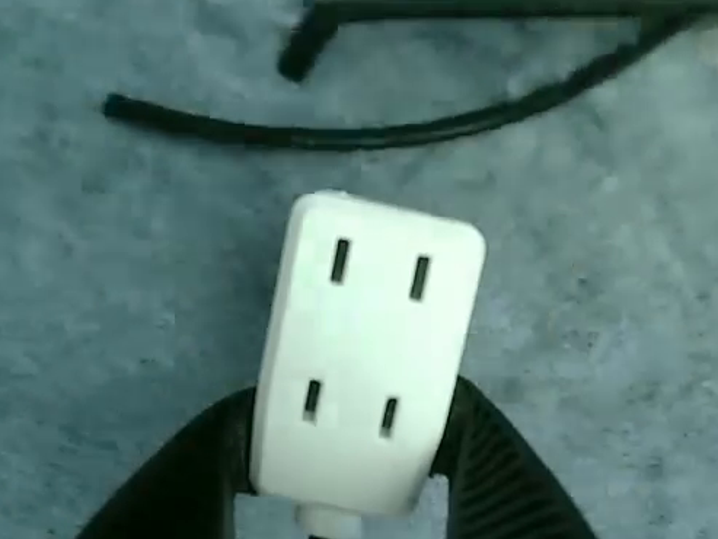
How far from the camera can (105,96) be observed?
133 mm

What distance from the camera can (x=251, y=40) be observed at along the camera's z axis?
0.125 meters

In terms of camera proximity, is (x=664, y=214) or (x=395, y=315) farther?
(x=664, y=214)

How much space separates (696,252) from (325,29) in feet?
0.294

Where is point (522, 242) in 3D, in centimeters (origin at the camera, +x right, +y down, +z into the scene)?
(3.5, -0.6, 14.1)

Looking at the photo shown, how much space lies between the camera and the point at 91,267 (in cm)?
15.5

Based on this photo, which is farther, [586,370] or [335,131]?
[586,370]

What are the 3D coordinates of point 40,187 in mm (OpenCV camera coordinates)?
(-68, -18, 144)

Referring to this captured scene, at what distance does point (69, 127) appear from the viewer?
0.137 meters

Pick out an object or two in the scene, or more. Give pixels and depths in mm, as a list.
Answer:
- white outlet block (369,302): 106 mm

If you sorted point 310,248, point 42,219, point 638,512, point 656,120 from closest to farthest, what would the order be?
1. point 310,248
2. point 656,120
3. point 42,219
4. point 638,512

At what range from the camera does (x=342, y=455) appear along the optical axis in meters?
0.110

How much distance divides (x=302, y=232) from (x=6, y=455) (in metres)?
0.142

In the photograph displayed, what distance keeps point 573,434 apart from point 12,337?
5.73 inches

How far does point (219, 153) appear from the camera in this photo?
13.7cm

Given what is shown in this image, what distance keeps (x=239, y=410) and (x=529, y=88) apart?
80 mm

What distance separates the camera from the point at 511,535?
88mm

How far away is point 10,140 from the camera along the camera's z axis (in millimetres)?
139
